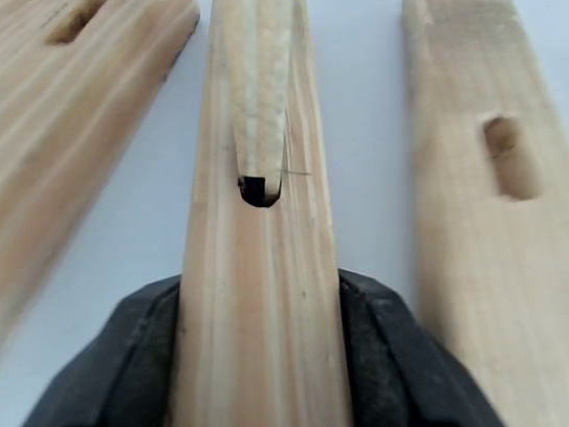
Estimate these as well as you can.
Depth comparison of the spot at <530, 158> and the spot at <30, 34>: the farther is the spot at <30, 34>.
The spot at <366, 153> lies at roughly 0.13 m from the camera.
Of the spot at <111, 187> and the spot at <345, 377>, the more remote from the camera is the spot at <111, 187>.
